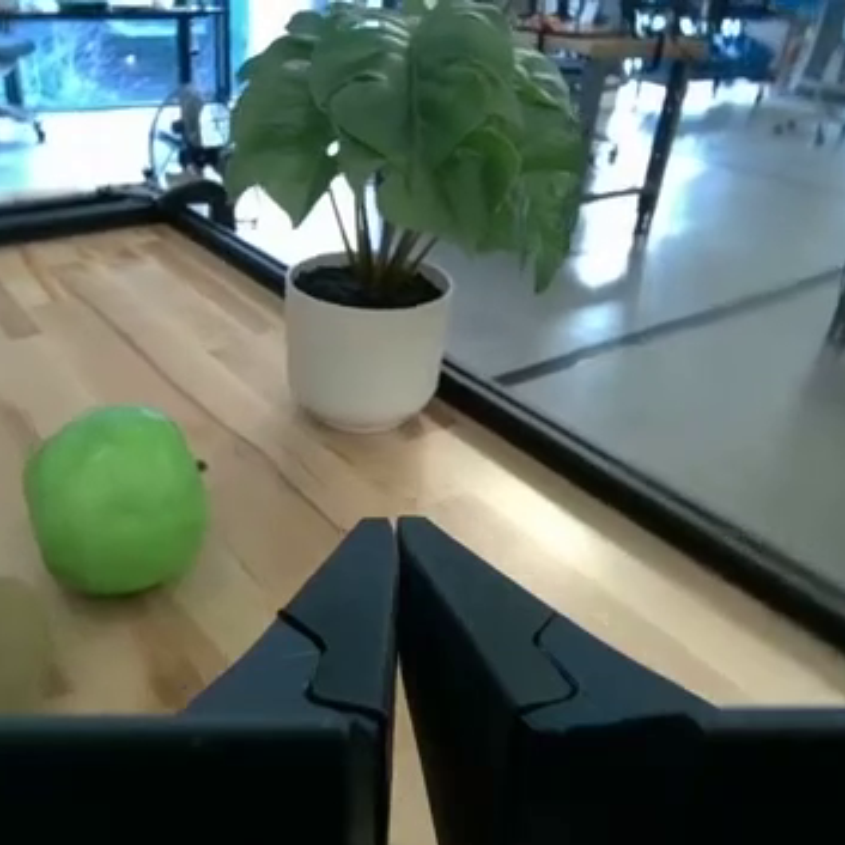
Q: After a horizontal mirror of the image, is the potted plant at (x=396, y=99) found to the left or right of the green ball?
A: left
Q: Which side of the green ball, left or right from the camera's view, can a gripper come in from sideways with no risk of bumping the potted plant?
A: left
